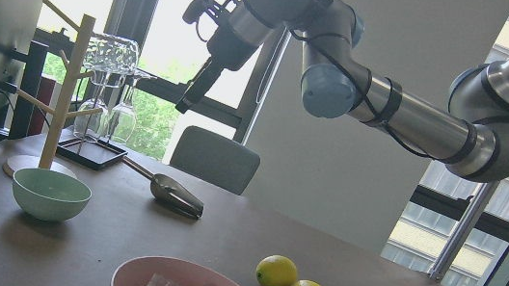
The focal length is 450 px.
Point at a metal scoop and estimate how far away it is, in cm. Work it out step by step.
Location: (168, 191)
Endpoints: (123, 156), (199, 216)
Size in the image = sqrt((199 - 123)^2 + (216 - 156)^2) = 97 px
True size: about 24.0 cm
Depth = focal length * true size / size in the image = 450 * 24.0 / 97 = 111.3 cm
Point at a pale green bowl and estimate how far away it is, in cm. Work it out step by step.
Location: (52, 201)
Endpoints: (13, 187), (85, 205)
Size in the image = sqrt((85 - 13)^2 + (205 - 187)^2) = 74 px
True size: about 11.7 cm
Depth = focal length * true size / size in the image = 450 * 11.7 / 74 = 71.1 cm
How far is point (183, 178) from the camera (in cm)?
132.0
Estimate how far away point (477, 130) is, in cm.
78.6
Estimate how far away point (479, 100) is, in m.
0.840
